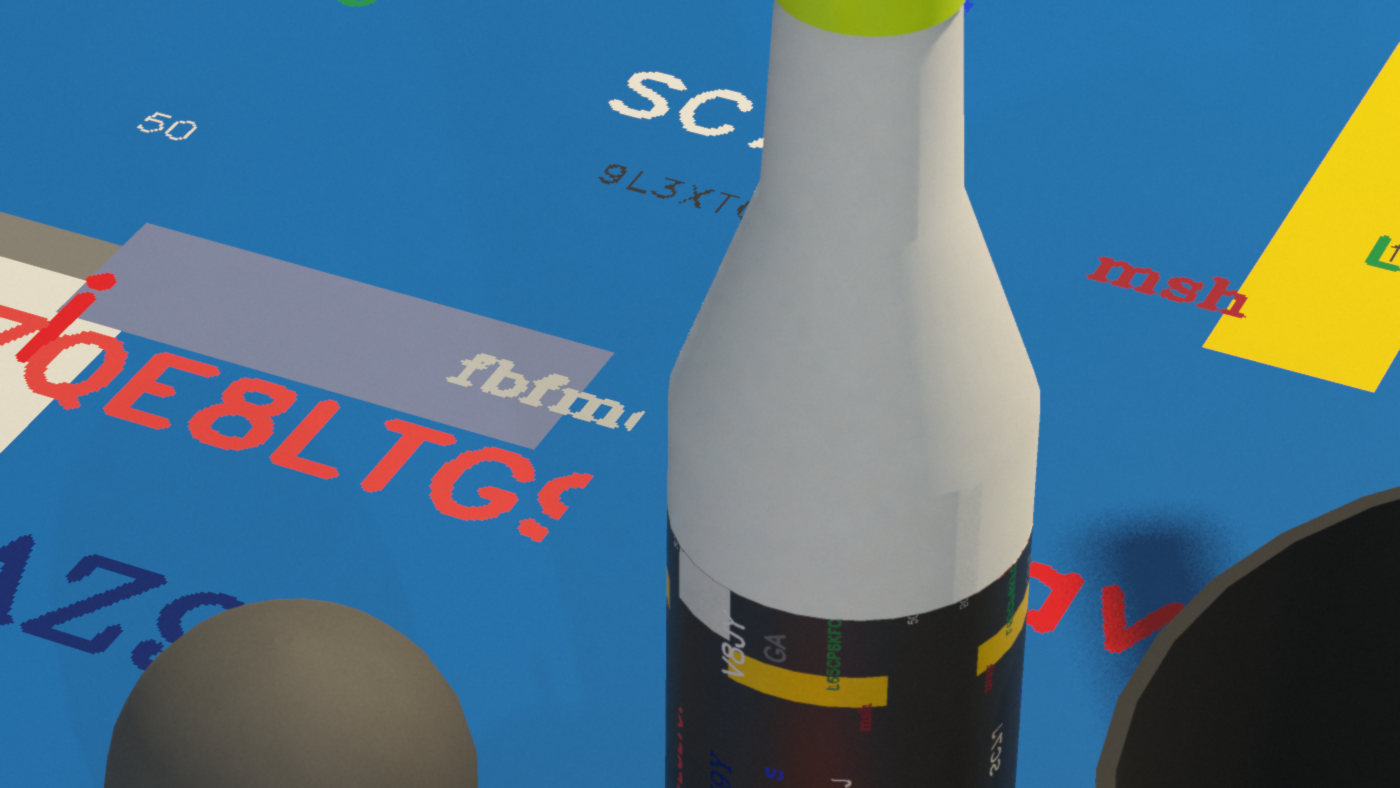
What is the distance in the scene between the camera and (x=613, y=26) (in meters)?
1.080

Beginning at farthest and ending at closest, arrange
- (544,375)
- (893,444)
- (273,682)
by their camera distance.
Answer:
(544,375)
(273,682)
(893,444)

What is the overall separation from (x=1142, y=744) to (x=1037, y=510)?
0.222 meters

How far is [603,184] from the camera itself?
1024mm

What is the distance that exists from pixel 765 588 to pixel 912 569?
2.4cm

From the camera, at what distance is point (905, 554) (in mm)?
707

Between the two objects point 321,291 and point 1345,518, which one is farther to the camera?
point 321,291

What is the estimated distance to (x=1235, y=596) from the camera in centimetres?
72.4

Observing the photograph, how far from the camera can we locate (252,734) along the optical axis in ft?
2.535

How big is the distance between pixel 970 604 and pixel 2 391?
307 millimetres

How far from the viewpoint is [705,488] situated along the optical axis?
2.339 feet

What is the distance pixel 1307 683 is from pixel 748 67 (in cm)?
35.0

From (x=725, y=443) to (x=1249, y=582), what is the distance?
90 millimetres

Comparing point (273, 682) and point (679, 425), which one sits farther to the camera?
point (273, 682)

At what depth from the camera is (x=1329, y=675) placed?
0.754 metres

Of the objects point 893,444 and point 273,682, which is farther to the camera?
point 273,682

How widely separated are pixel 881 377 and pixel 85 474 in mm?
286

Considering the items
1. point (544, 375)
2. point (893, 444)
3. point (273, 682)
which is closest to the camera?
point (893, 444)

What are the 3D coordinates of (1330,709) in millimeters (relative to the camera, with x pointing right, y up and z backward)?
(107, -53, -759)

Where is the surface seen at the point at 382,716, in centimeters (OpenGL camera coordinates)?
(-5.5, -5.6, -77.9)

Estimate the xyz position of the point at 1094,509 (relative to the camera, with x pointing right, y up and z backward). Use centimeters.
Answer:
(8.1, -2.4, -92.7)

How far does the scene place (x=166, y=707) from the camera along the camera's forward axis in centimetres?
78.2

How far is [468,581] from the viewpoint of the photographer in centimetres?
90.6
